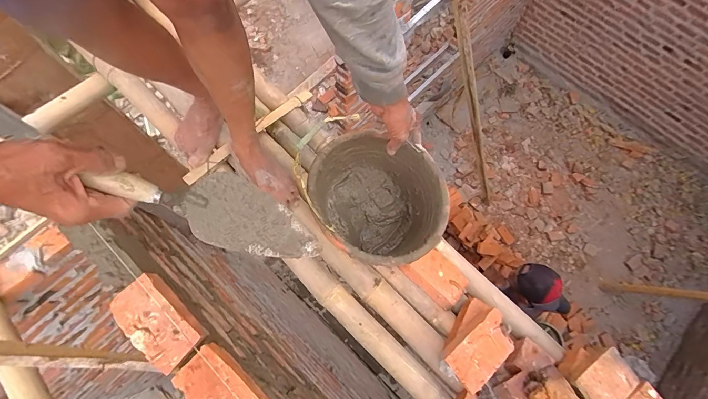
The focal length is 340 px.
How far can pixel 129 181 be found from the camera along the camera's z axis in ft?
1.215

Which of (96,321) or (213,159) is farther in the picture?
(96,321)

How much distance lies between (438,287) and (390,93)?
1.523 feet

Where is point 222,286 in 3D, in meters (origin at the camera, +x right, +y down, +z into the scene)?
(-0.369, 0.244, 0.965)

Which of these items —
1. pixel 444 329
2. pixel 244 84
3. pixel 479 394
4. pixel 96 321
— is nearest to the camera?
pixel 244 84

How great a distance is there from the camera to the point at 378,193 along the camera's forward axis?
84.2 centimetres

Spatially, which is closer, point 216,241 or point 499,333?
point 216,241

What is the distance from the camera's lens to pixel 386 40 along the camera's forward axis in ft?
1.478

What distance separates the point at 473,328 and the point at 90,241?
783 mm

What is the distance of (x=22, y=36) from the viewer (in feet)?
5.111

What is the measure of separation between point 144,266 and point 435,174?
0.597 meters

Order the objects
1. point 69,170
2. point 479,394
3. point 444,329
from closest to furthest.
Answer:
1. point 69,170
2. point 479,394
3. point 444,329

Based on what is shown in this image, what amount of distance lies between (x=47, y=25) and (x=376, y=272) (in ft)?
2.347

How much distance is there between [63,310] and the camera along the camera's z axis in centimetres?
120.0

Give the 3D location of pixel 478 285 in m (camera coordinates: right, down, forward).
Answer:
(0.303, 0.210, 0.841)

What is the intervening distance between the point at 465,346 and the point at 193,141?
0.789 metres

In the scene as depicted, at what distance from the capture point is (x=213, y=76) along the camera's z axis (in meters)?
0.586

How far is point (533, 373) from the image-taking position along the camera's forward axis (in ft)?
2.220

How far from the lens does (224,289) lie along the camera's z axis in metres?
0.964

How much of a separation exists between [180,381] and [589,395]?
2.431 feet

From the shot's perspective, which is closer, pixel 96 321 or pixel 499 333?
pixel 499 333

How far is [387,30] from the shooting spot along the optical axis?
0.440 meters

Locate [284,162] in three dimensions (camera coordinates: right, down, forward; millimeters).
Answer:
(-182, -96, 905)
